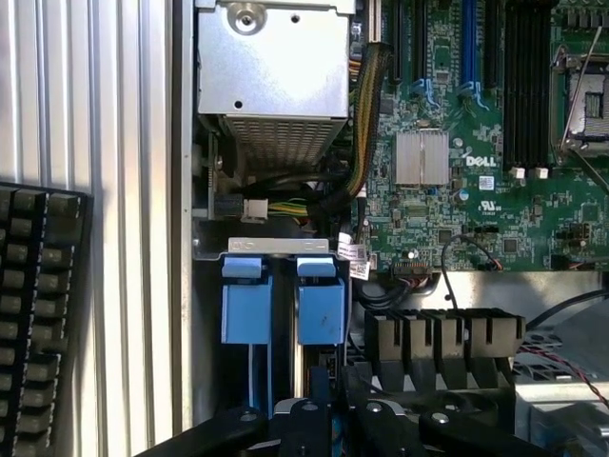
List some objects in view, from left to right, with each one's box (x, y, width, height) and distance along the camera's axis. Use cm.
- black keyboard: [0, 183, 92, 274], 27.8 cm
- silver heat sink: [197, 0, 158, 171], 15.3 cm
- black cable bundle: [240, 172, 104, 23], 22.3 cm
- black cable bundle: [352, 279, 59, 31], 29.6 cm
- black cable bundle: [354, 197, 12, 47], 25.0 cm
- green motherboard: [363, 0, 246, 272], 29.5 cm
- silver heat sink: [392, 129, 58, 57], 29.7 cm
- black cable bundle: [441, 234, 61, 75], 29.6 cm
- black cable bundle: [526, 289, 83, 42], 28.8 cm

